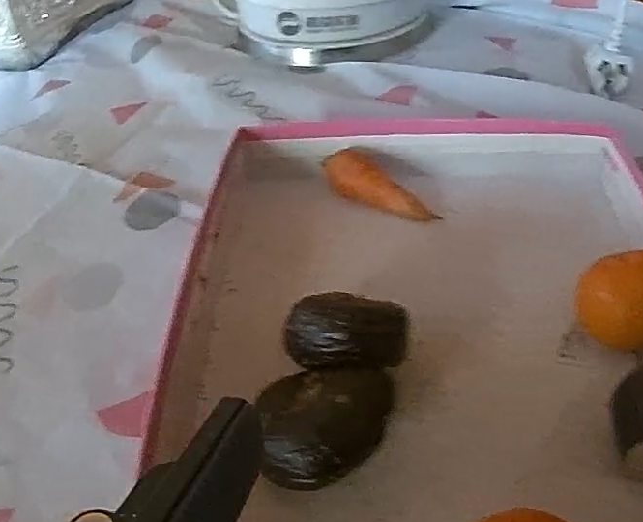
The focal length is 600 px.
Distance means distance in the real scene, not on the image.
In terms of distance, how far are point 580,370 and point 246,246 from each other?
148 mm

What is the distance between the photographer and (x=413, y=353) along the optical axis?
214mm

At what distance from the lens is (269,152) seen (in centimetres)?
28.8

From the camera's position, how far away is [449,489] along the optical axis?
0.571ft

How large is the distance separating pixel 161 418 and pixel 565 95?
27.6 centimetres

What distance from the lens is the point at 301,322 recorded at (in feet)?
0.617

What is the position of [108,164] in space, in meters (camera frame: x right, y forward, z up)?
(-0.126, 0.329, 0.054)

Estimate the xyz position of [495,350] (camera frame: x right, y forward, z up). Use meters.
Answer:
(0.063, 0.211, -0.034)

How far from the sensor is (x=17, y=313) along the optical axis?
0.251 meters

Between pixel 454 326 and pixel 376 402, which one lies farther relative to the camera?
pixel 454 326

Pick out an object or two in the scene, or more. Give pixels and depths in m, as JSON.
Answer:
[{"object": "carrot", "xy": [375, 185], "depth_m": 0.267}, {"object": "pink-rimmed white tray", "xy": [196, 264], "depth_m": 0.223}]

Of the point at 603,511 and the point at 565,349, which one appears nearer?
the point at 603,511

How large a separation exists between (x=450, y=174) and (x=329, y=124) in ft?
0.212

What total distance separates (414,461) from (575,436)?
5.6 centimetres

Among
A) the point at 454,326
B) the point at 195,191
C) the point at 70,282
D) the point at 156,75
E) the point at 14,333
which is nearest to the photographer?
the point at 454,326

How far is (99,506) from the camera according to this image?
18.2 centimetres

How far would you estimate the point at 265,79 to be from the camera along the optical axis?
0.368 meters

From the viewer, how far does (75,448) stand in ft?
0.653
